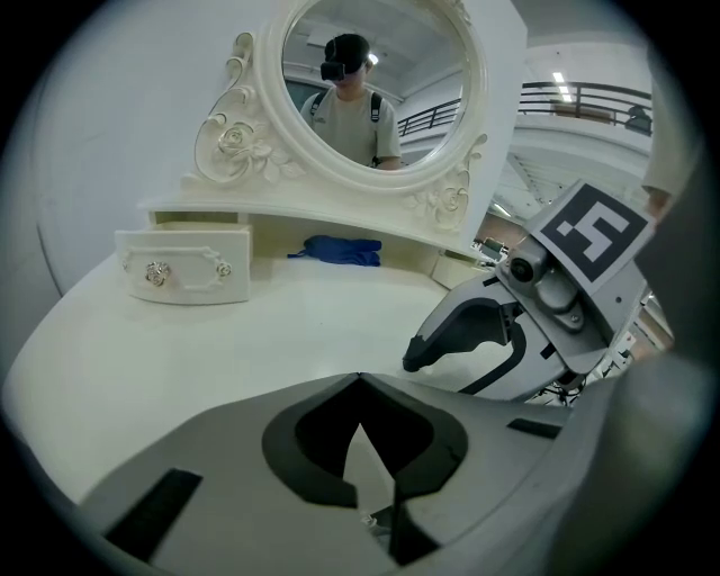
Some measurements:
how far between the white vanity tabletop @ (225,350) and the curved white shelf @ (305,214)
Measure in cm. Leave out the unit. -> 19.2
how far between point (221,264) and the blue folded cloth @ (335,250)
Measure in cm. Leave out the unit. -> 20.9
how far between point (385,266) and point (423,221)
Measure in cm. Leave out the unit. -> 17.9
